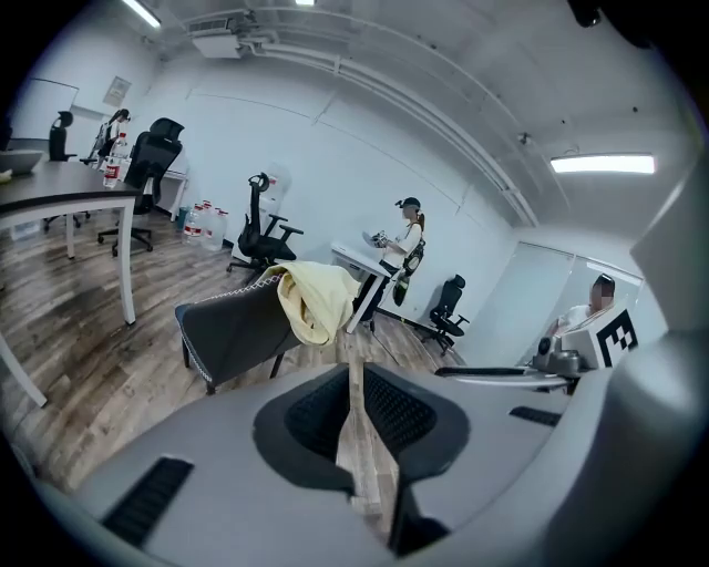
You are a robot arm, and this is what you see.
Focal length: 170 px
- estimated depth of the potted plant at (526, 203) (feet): not in frame
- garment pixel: (312, 296)
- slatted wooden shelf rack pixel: not in view
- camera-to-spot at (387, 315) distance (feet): 8.6
